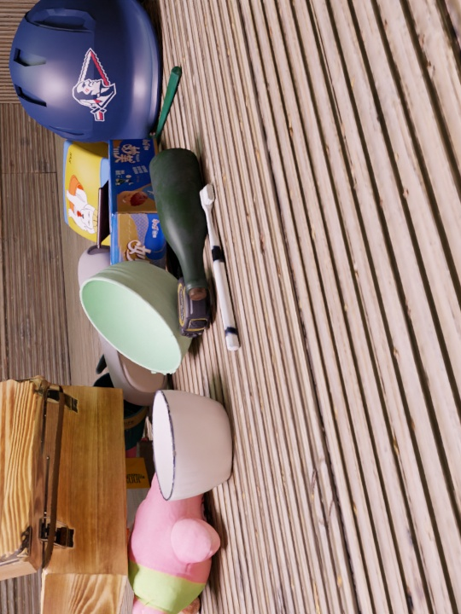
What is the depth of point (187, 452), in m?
0.782
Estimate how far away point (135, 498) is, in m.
1.060
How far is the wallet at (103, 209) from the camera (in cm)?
116.9
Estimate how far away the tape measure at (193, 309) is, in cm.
84.4
